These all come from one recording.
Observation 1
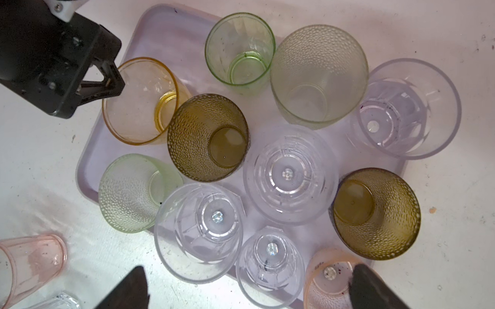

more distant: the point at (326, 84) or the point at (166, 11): The point at (166, 11)
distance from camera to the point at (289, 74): 0.216 meters
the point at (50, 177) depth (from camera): 0.369 meters
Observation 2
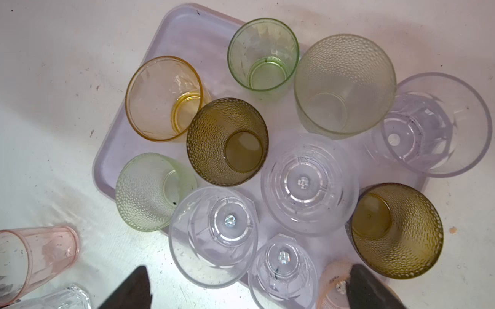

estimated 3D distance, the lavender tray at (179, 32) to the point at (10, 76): 0.293 meters
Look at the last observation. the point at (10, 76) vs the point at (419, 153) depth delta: 0.119 meters
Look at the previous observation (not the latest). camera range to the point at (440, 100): 0.228 meters
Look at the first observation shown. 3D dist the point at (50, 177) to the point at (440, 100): 0.482 meters
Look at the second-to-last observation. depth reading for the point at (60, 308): 0.335 meters
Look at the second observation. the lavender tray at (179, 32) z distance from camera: 0.361 meters
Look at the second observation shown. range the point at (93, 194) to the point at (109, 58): 0.188 meters
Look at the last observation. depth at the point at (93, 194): 0.366 meters
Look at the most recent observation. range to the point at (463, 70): 0.301 meters
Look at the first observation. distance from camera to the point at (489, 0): 0.304 meters
